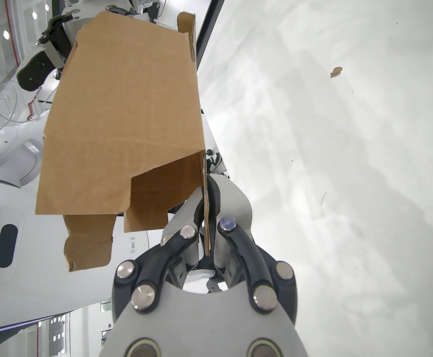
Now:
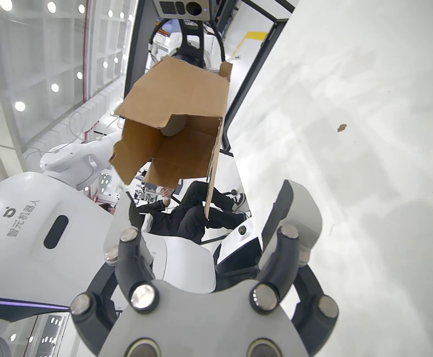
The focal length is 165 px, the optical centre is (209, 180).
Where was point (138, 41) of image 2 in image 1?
out of view
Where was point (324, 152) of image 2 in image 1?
[315, 106]
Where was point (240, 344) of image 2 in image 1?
on the gripper
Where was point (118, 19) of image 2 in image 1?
out of view
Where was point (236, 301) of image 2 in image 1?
on the gripper
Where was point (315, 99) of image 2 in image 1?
[301, 33]
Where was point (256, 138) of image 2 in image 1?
[229, 92]
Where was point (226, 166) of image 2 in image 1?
hidden
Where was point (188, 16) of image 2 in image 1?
out of view
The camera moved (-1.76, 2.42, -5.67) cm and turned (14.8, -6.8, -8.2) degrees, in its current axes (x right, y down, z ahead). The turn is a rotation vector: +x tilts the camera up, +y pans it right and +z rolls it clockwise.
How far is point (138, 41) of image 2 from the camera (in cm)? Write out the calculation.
In image 1: out of view, so can't triangulate
Depth ≈ 74.5 cm
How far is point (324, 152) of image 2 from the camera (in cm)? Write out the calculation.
In image 1: (315, 106)
Lens distortion: too large to triangulate
Depth ≈ 25.7 cm
